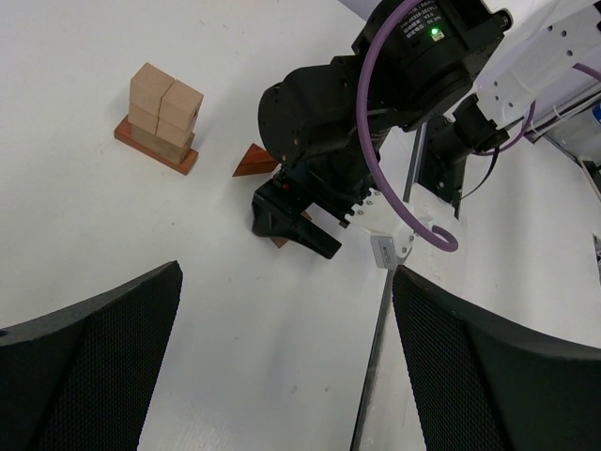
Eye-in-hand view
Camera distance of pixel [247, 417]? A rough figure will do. 14 inches
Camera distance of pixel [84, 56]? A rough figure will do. 17 inches
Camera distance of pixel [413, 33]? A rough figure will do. 9 inches
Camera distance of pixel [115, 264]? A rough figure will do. 14 inches
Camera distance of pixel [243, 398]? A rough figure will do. 15 inches
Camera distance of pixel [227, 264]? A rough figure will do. 16 inches
